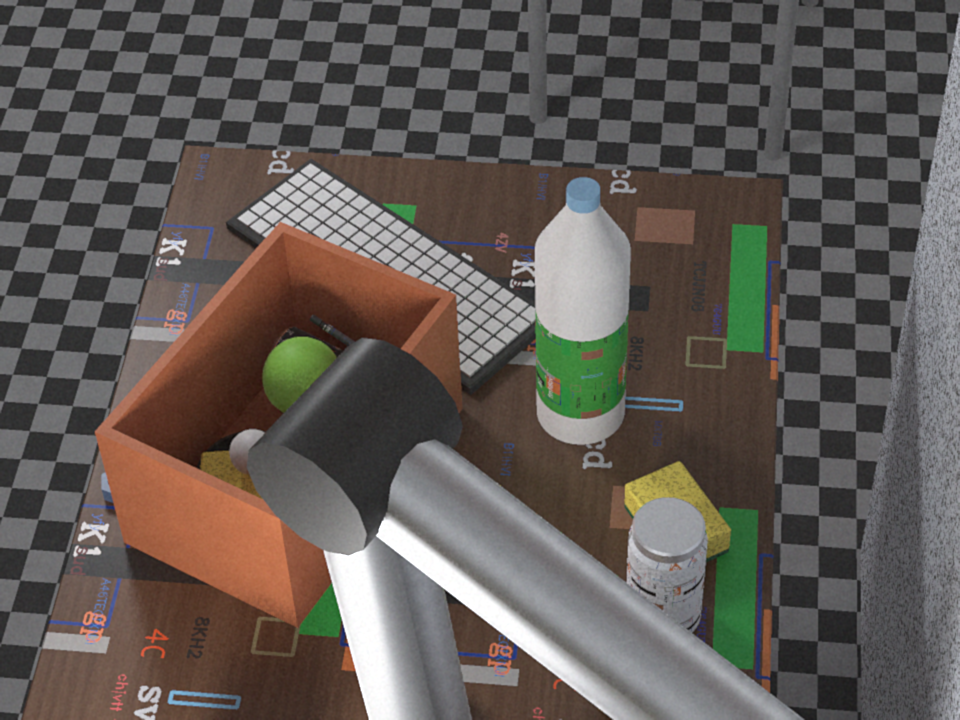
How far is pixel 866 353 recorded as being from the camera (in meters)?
3.095

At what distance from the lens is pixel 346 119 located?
3.448 m

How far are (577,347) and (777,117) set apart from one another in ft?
4.548

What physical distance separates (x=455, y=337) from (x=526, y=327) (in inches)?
6.09

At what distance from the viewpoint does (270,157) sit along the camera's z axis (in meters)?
2.391

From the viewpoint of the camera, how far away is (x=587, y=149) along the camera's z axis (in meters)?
3.387

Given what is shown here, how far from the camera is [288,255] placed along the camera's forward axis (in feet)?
6.894

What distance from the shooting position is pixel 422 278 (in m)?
2.241

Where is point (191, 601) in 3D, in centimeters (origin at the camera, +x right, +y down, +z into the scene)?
(-27.0, 22.6, 200.4)

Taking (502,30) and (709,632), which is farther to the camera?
(502,30)

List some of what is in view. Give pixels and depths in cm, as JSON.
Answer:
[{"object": "jar", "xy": [669, 558], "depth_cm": 185.7}]

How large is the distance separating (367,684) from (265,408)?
2.193ft

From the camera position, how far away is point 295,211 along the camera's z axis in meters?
2.311

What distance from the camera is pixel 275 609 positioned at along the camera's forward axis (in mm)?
1980

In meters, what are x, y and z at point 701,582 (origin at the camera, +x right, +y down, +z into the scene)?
(0.198, 0.199, 1.912)

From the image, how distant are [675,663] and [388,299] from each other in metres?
0.801

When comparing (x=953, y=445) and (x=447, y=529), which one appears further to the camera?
(x=953, y=445)

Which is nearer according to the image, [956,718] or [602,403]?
[956,718]
